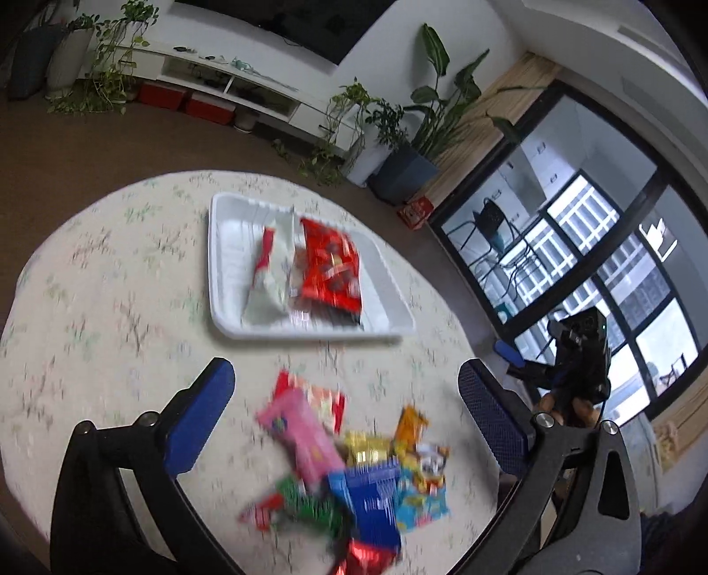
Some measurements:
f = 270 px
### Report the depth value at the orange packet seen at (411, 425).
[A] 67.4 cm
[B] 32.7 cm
[B]

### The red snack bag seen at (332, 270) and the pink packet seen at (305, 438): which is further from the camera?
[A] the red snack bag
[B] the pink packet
[A]

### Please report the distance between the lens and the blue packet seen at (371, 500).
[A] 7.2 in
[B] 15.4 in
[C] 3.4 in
[A]

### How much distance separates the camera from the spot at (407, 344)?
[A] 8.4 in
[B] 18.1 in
[B]

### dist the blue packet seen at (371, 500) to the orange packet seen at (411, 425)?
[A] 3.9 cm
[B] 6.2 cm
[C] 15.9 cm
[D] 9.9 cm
[C]

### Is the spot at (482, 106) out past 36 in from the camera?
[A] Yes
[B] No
[A]

